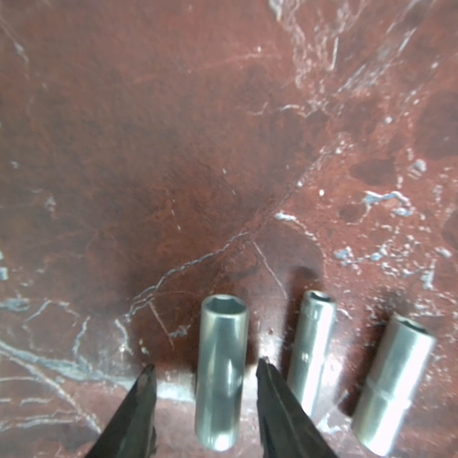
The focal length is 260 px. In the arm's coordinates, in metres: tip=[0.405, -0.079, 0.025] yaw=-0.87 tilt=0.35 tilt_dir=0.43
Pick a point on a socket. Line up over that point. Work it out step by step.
Socket: at (221, 383)
Spot straight below the gripper: (208, 374)
Offset right in the image ≈ 0.003 m
Offset up in the image ≈ 0.004 m
Image right, in the arm's axes = (cos(yaw), sin(yaw)) = (cos(-0.87), sin(-0.87)) = (0.645, -0.764)
Image up, in the arm's axes = (-sin(yaw), cos(yaw)) = (0.764, 0.645)
Move = offset right × image right + offset up × image up = 0.003 × (0.645, -0.764) + 0.004 × (0.764, 0.645) = (0.005, 0.000) m
Target = tip + move = (0.405, -0.079) + (0.005, 0.000) = (0.410, -0.079) m
Length of the move = √(0.005² + 0.000²) = 0.005 m
Lined up before the move (within 0.02 m)? 0.005 < 0.02, so yes
